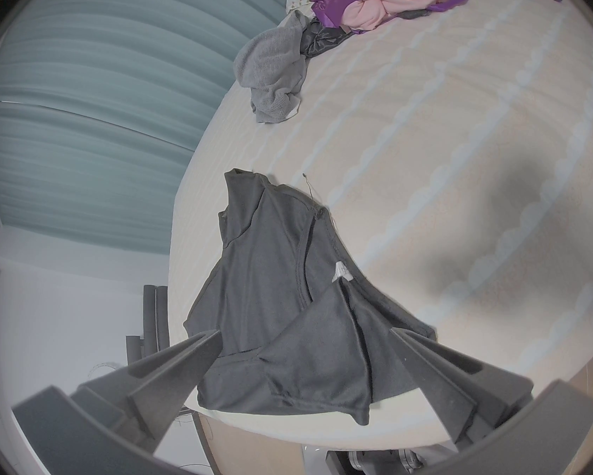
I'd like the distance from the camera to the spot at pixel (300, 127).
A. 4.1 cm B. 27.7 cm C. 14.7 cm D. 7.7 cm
B.
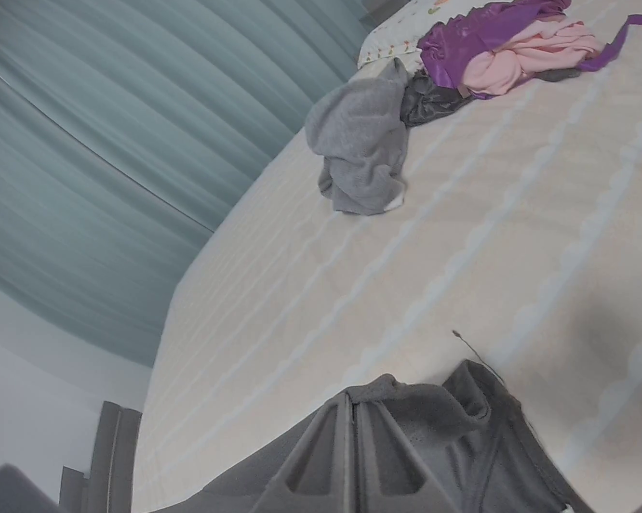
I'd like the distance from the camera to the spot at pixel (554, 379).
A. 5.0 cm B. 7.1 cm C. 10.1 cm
C.
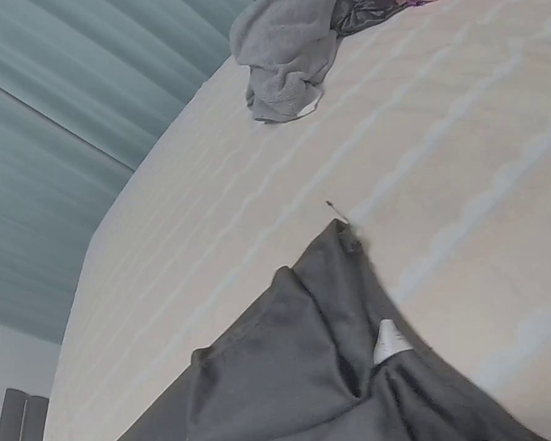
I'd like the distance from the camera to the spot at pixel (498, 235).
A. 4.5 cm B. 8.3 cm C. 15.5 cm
C.
